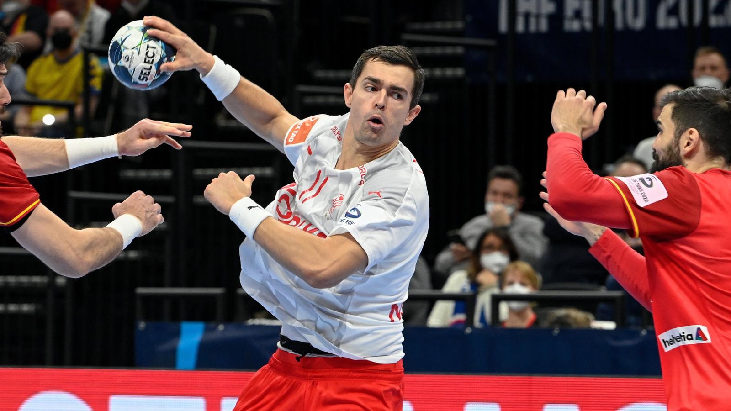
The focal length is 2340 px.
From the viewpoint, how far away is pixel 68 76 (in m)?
22.8

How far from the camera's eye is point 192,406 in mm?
13524

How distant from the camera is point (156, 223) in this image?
10.1 m

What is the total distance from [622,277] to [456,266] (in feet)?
31.5

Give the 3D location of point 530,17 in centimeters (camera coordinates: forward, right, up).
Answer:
(2326, 164, 187)

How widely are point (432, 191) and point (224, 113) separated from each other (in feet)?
8.67

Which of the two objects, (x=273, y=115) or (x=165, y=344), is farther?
(x=165, y=344)

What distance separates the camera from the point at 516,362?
15234 mm

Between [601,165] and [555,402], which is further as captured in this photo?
[601,165]

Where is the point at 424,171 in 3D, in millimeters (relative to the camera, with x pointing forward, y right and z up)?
(22572, 566, 333)

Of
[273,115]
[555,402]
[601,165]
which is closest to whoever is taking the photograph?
[273,115]

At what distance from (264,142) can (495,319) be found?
287 inches

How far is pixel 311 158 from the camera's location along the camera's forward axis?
1000cm

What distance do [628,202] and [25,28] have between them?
16.3 meters

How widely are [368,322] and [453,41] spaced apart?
37.7ft

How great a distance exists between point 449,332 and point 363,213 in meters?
6.31

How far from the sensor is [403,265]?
961 cm

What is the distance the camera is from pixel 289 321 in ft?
31.7

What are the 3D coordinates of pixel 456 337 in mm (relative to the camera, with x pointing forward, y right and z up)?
(15386, 599, -870)

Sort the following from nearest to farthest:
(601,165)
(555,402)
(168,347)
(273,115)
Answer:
(273,115)
(555,402)
(168,347)
(601,165)

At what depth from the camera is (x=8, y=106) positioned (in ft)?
71.7

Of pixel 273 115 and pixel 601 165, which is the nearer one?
pixel 273 115

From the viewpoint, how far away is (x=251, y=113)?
1079 cm
